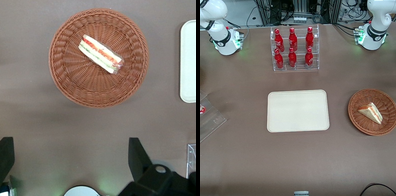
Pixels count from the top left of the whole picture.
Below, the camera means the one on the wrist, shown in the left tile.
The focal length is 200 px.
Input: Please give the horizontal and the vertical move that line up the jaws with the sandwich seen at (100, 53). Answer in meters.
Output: Shift it 0.051 metres right and 0.057 metres up.
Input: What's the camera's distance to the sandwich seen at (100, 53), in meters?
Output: 0.527 metres from the camera.
